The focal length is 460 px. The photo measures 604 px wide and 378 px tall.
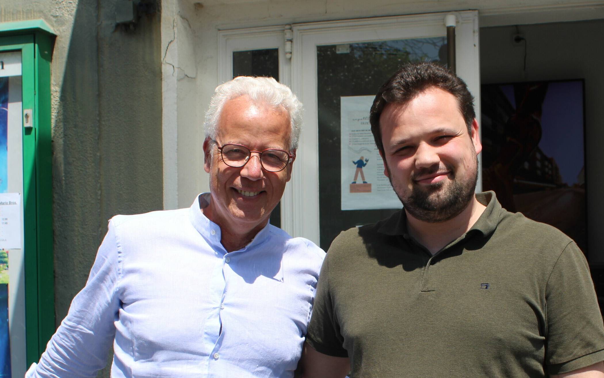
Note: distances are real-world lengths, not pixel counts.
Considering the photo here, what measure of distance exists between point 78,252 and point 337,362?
2071mm

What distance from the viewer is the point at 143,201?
116 inches

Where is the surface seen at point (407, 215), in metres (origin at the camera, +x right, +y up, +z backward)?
(0.38, -0.10, -1.67)

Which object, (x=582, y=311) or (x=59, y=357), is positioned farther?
(x=59, y=357)

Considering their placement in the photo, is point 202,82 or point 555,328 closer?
point 555,328

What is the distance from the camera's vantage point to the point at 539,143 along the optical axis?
4.38 m

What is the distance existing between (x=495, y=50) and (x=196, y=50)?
308 centimetres

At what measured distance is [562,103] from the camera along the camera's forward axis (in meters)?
4.40

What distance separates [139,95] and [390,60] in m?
1.61

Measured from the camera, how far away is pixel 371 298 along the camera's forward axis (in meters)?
1.50

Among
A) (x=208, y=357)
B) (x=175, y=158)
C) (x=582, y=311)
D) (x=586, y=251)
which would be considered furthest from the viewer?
(x=586, y=251)

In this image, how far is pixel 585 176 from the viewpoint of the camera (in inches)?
169

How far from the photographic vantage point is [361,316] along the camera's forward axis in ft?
4.87

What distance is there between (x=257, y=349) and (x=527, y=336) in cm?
85

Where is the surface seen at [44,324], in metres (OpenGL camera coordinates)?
(-1.63, -0.86, -2.94)

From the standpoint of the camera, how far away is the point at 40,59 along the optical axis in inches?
117

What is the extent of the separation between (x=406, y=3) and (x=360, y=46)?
0.37 m

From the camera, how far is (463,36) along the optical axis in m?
2.79

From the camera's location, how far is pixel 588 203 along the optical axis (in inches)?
172

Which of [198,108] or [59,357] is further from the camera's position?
[198,108]

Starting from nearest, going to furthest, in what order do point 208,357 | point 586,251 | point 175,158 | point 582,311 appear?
point 582,311
point 208,357
point 175,158
point 586,251

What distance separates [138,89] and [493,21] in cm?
228

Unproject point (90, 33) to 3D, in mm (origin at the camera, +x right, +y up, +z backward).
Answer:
(-1390, 1019, -3049)
